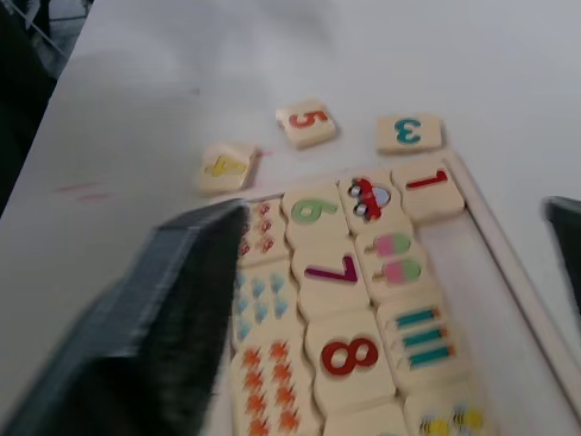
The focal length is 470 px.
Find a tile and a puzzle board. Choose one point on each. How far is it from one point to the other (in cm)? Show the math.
Tile: pixel (345, 349), depth ≈ 17.0 cm
Puzzle board: pixel (424, 359), depth ≈ 16.6 cm
Offset in the image plane ≈ 2.8 cm
Depth offset = 17.0 − 16.6 = 0.4 cm
Total distance = √(offset in the image plane² + depth offset²) = √(2.8² + 0.4²) = 2.8 cm
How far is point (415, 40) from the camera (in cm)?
32.2
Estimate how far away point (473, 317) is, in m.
0.177
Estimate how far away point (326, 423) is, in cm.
15.3
